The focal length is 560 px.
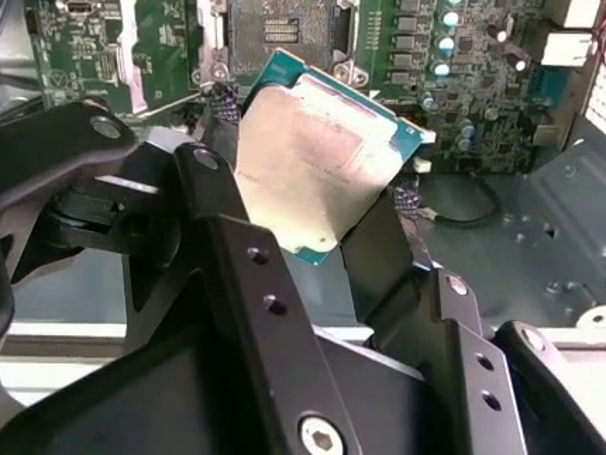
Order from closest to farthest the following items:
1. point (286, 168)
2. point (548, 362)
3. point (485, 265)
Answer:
1. point (548, 362)
2. point (286, 168)
3. point (485, 265)

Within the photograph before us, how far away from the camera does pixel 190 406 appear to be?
0.07 m

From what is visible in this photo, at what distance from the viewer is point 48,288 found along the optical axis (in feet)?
0.85

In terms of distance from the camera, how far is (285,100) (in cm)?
13.3

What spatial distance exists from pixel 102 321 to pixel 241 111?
13.3 centimetres

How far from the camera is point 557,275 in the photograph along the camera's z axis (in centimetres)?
27.4

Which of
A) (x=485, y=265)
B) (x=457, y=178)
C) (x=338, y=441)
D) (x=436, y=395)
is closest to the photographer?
(x=338, y=441)

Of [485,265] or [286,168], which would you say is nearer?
[286,168]

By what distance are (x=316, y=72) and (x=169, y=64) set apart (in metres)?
0.21

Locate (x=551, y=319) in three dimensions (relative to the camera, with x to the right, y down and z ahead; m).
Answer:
(0.106, 0.039, 0.249)

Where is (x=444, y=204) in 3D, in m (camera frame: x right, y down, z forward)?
(0.084, -0.014, 0.340)

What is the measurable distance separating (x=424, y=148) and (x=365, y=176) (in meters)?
0.20

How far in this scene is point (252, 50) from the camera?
0.31 m

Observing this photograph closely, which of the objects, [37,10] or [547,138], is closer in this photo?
[37,10]

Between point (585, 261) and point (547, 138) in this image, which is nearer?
point (585, 261)

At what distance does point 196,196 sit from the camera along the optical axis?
0.313 feet

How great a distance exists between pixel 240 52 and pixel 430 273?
0.734 feet

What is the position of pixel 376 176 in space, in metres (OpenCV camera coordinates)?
(0.019, -0.013, 0.148)

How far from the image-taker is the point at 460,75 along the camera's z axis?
33.0cm

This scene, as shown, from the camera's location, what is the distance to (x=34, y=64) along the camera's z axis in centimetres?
31.2

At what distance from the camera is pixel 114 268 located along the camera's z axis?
0.915ft

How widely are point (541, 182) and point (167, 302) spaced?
0.26 meters

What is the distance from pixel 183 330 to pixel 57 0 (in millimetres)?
281
